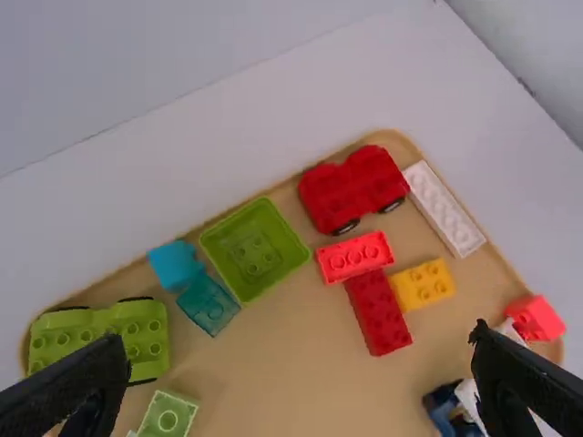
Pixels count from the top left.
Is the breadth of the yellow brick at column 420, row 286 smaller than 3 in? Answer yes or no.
yes

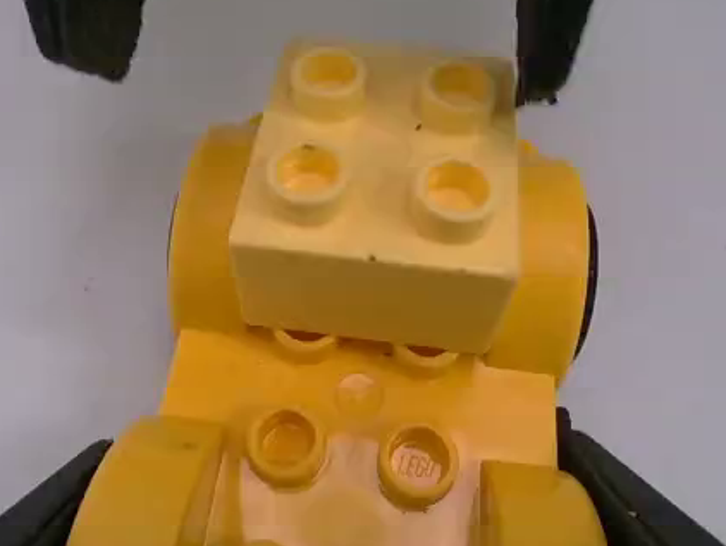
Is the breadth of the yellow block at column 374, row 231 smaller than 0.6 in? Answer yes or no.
no

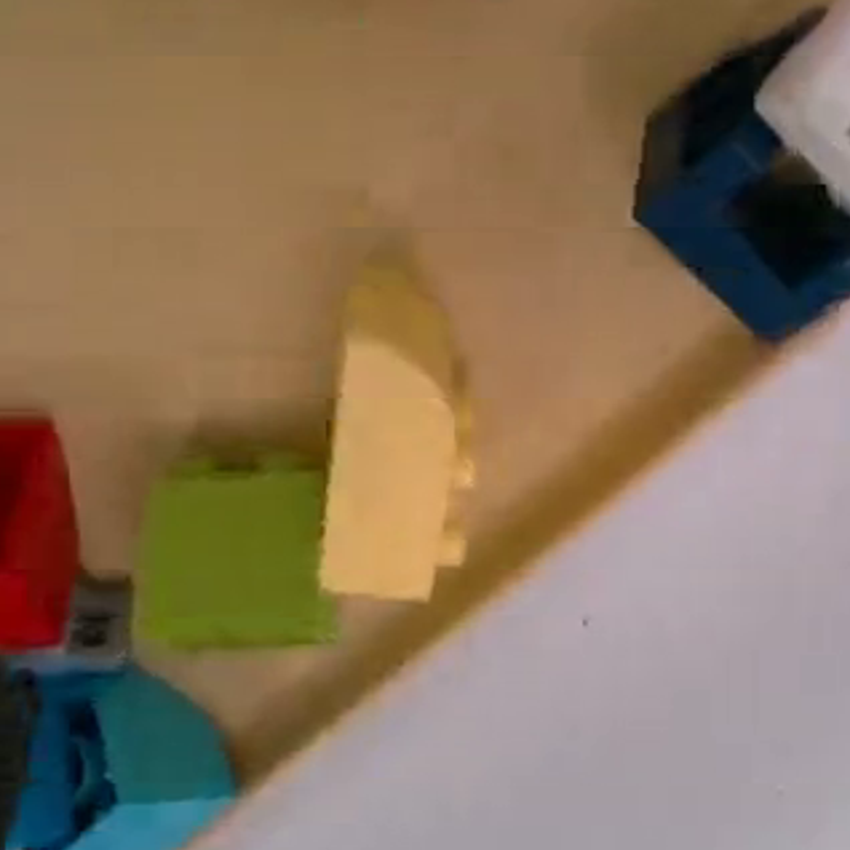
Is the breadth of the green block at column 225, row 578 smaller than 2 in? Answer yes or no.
yes

